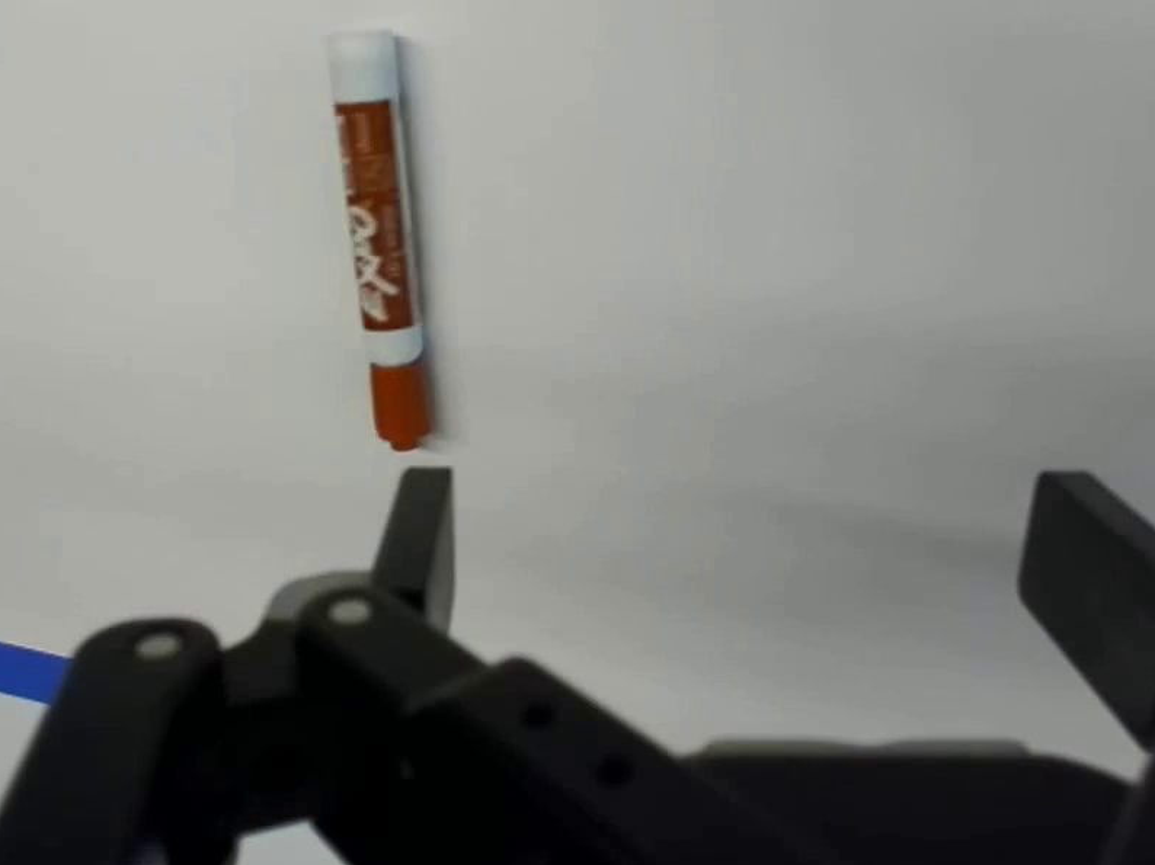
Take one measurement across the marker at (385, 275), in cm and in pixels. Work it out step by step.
True size ~ 12.3 cm
Opposite edges: (365, 31), (400, 450)
Size in pixels = sqrt((400 - 365)**2 + (450 - 31)**2) = 420 px
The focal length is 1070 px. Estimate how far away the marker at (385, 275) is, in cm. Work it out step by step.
Depth = focal length * true size / size in pixels = 1070 * 12.3 / 420 = 31.3 cm
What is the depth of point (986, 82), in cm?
27.2
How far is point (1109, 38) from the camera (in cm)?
26.3
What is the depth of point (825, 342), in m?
0.304
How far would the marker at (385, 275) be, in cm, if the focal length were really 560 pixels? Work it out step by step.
Depth = focal length * true size / size in pixels = 560 * 12.3 / 420 = 16.4 cm
